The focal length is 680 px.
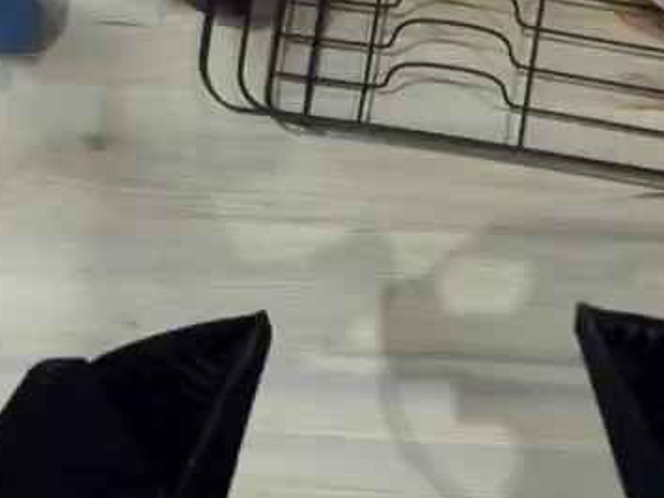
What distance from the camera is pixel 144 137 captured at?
19.77 inches

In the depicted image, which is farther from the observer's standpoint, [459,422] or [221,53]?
[221,53]

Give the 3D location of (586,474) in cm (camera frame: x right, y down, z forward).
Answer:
(17.4, 15.5, 44.9)

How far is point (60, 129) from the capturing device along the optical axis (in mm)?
511

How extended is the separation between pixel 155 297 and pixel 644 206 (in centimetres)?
34.6

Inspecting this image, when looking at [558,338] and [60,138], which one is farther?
[60,138]

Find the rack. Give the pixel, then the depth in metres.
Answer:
(556, 49), 0.458 metres

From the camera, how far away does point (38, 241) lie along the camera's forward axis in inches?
20.12

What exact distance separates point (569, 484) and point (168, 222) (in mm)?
333

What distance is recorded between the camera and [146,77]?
50.3 centimetres

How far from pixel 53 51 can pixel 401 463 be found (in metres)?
0.38

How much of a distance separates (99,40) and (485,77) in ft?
0.90

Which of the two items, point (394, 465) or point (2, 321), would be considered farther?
point (2, 321)

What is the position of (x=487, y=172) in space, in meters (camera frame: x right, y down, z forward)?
(0.108, -0.053, 0.465)

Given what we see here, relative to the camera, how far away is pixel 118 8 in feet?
1.67

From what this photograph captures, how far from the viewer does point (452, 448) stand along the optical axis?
0.46 m

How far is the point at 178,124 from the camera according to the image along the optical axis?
499 millimetres

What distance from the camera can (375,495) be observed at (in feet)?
1.54
